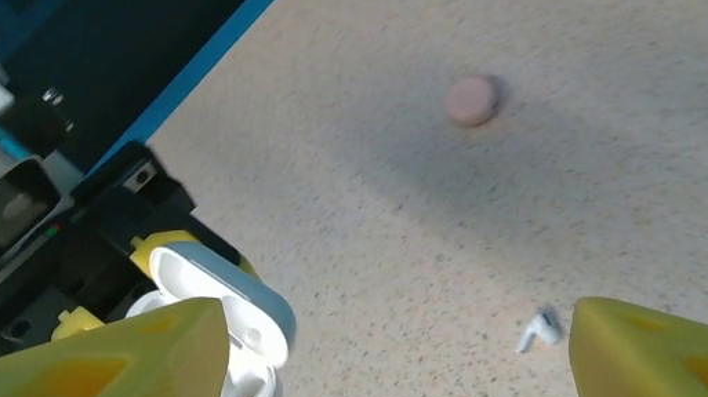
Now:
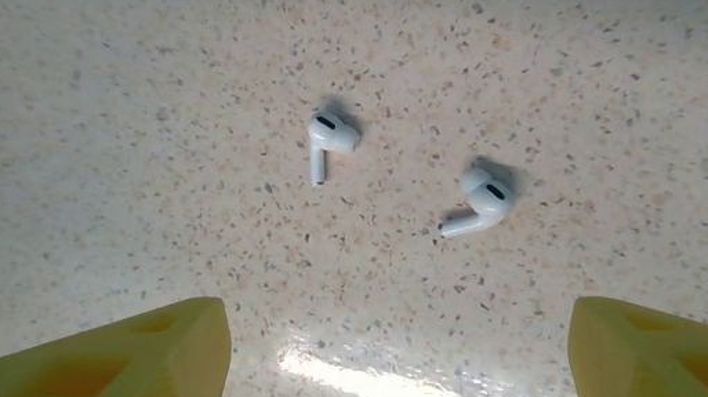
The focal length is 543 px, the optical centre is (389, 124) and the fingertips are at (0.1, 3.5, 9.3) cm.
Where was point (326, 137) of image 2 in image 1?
[542, 327]
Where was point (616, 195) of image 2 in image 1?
out of view
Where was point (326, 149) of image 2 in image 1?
[537, 334]
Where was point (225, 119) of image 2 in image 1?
[479, 282]
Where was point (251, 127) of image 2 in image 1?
[493, 296]
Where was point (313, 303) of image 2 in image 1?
out of view
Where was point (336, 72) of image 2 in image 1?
[562, 295]
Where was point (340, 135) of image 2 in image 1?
[549, 331]
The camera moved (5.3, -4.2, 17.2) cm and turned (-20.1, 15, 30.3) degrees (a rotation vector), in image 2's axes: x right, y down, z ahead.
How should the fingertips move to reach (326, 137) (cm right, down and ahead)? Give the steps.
Match in image 1: (542, 327)
Lens distortion: small
With the camera's turn undone = (542, 327) rotated by (20.1, -15, -30.3) degrees = (424, 72)
Disparity in x = 424 - 326 = 98 px
Pixels from centre = 424 - 389 = 35 px
Depth = (focal length · move right - pixels from centre · move ahead) / disparity = (543 · 5.3 - 35 · 17.2) / 98 = (2877.9 - 602) / 98 = 2275.9 / 98 = 23.2 cm
Right of the camera = (x - centre x) · depth / focal length = (326 - 389) · 23.2 / 543 = -2.7 cm
Down from the camera = (y - centre y) · depth / focal length = (137 - 124) · 23.2 / 543 = 0.6 cm
From the fingertips = (right, down, depth) - fingertips = (-2.7, 0.6, 23.2) - (0.1, 3.5, 9.3) = (-2.8, -2.9, 13.9) cm
Between the fingers? no
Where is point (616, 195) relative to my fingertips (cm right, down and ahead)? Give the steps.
Match in image 1: out of view, so can't triangulate
Estimated depth ≈ 19.9 cm
Right of the camera = (x - centre x) · depth / focal length = (616 - 389) · 19.9 / 543 = 8.3 cm
Down from the camera = (y - centre y) · depth / focal length = (195 - 124) · 19.9 / 543 = 2.6 cm
From the fingertips = (right, down, depth) - fingertips = (8.3, 2.6, 19.9) - (0.1, 3.5, 9.3) = (8.2, -0.9, 10.6) cm
Between the fingers? no
